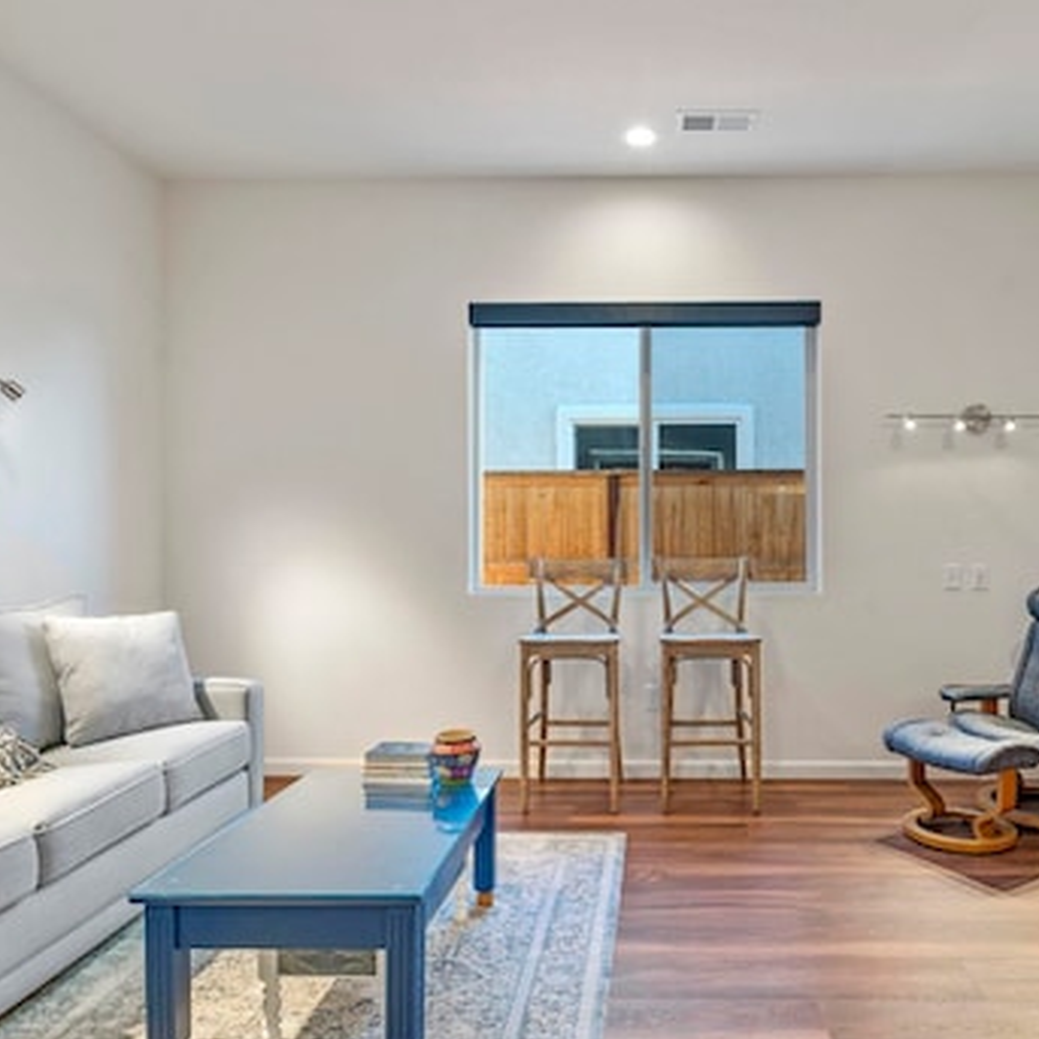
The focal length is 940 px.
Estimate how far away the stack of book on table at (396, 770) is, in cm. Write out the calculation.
Edge pixels: (361, 774), (430, 774)
Physical span ≈ 20.7 cm
Apparent span = 430 - 361 = 69 px
Depth = focal length × physical span / apparent span = 940 × 20.7 / 69 = 282.0 cm
